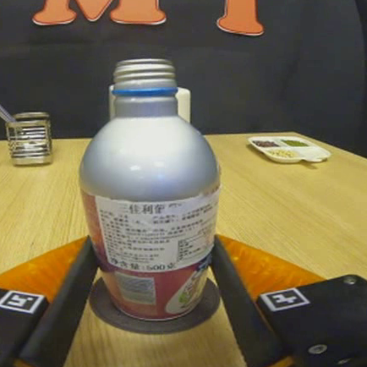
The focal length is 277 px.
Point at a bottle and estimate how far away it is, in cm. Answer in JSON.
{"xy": [151, 202], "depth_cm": 9.9}
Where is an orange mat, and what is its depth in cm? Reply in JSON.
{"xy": [273, 270], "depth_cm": 9.6}
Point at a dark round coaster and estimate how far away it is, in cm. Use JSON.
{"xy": [112, 314], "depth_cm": 13.7}
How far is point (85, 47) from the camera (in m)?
0.621
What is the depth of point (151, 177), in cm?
9.9
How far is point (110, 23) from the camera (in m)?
0.608
